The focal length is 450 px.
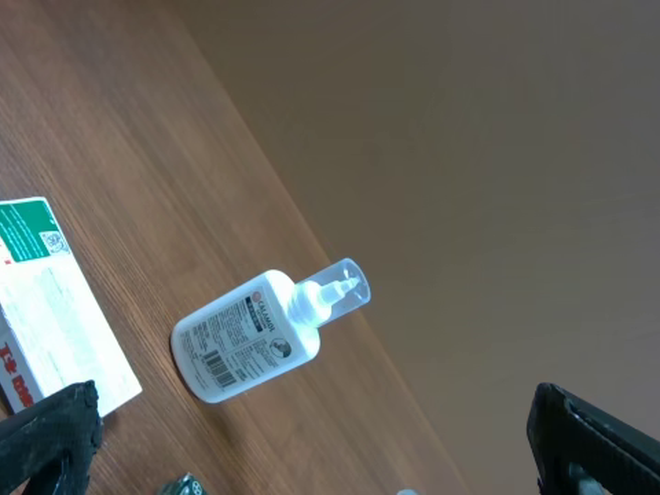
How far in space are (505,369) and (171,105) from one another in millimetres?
547

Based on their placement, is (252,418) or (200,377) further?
(252,418)

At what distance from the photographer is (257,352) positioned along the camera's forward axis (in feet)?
0.92

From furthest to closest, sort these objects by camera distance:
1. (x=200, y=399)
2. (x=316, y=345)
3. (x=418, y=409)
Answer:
1. (x=418, y=409)
2. (x=200, y=399)
3. (x=316, y=345)

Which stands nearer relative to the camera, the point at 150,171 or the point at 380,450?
the point at 150,171

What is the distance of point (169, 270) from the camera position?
344mm

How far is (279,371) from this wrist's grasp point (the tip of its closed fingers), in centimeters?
19.8

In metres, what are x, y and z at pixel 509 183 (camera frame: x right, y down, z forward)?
(0.222, -0.079, 0.560)

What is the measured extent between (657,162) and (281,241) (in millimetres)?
443

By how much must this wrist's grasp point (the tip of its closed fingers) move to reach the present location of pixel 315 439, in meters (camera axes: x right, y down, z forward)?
(-0.010, 0.141, 0.311)

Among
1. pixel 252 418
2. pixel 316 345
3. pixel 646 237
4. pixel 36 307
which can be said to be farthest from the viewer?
pixel 646 237

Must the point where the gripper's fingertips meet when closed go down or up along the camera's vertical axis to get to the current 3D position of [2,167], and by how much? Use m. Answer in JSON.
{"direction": "up", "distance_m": 0.082}

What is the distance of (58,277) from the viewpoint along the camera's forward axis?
22.4cm

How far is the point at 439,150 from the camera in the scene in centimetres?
57.0

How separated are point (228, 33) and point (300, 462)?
0.53 meters

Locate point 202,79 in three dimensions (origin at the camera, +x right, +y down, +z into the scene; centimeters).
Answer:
(-16.5, -21.8, 57.2)

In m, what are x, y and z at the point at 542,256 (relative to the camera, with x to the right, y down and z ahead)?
(0.270, 0.012, 0.573)

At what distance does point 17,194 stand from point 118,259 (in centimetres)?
7.3

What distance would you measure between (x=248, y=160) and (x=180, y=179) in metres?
0.16

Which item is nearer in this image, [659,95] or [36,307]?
[36,307]

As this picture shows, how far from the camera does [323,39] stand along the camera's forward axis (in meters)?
0.57

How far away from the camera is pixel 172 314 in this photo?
0.32m

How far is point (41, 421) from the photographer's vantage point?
0.245ft

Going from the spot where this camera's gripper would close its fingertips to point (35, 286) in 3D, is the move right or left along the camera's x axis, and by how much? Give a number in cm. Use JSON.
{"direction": "left", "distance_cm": 13.9}

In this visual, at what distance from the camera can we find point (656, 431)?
1.960ft

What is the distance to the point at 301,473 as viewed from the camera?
0.36m

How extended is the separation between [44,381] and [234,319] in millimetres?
111
